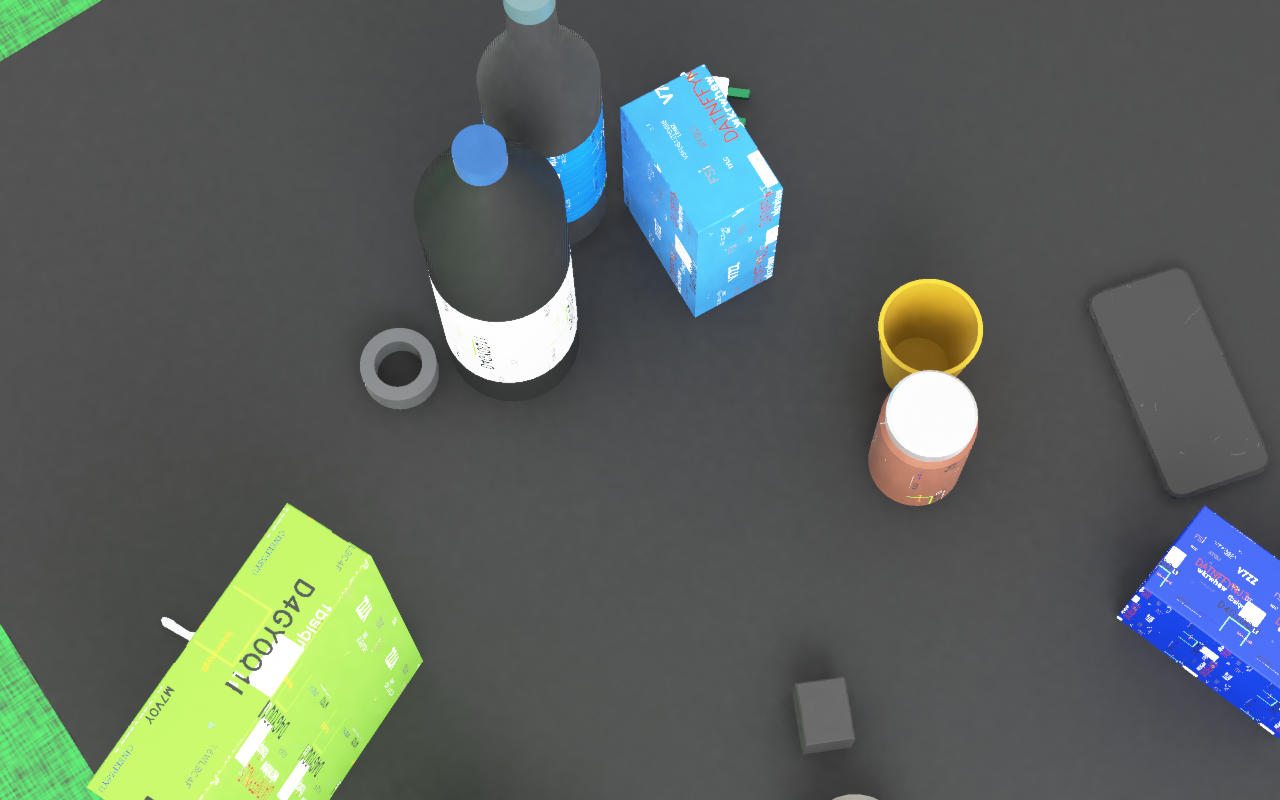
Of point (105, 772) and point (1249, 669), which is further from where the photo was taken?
point (1249, 669)

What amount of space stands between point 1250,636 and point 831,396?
0.317 m

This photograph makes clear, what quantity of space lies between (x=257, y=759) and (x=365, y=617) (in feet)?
0.328

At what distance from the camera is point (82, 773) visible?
229.9 centimetres

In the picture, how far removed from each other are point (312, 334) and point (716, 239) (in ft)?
0.979

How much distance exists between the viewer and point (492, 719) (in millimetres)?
1475

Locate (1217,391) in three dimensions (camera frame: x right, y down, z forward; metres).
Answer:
(0.384, -0.006, 1.529)

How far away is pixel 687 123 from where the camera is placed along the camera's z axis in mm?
1436

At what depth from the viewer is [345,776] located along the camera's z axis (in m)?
1.464

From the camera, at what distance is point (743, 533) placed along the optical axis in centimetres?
151.1

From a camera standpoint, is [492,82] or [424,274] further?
[424,274]

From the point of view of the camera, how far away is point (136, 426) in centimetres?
153.8

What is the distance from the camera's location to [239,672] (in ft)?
3.946

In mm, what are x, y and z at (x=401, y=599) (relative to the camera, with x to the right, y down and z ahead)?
(-155, 130, 1500)

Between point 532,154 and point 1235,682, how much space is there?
0.548 metres

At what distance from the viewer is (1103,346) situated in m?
1.545
